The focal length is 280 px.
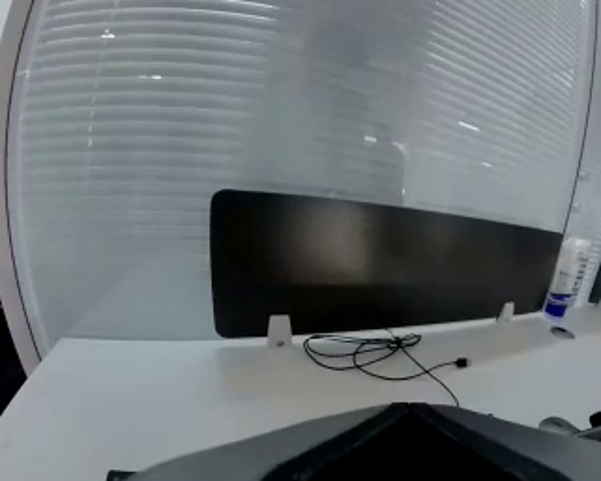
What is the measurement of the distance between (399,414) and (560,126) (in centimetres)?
81.7

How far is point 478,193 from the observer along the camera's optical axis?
512 millimetres

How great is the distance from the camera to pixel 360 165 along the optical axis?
484 millimetres

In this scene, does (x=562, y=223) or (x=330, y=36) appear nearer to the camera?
(x=330, y=36)

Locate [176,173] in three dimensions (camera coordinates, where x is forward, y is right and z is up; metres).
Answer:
(0.464, -0.197, 0.105)

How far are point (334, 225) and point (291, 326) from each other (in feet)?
0.621

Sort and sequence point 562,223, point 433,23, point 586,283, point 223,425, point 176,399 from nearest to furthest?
point 223,425, point 176,399, point 433,23, point 562,223, point 586,283

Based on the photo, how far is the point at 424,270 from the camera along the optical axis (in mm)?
496

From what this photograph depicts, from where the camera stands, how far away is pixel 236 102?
450mm

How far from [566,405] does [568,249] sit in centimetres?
47.9

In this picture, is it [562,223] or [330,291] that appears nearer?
[330,291]

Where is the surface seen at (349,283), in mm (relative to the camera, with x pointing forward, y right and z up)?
(484, 81, -74)

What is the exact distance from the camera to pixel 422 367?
1.354 feet

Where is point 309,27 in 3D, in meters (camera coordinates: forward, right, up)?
(0.431, -0.008, 0.353)

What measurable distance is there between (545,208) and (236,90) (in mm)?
733

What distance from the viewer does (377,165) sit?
0.486 meters

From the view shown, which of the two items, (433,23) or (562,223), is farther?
(562,223)

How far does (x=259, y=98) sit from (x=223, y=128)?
0.235 ft

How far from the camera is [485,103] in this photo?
47.3cm

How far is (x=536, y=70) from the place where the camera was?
461 millimetres

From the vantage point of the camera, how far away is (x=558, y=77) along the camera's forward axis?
46.5cm

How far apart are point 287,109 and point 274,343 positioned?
38.6cm

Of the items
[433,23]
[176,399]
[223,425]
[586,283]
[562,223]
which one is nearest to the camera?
[223,425]
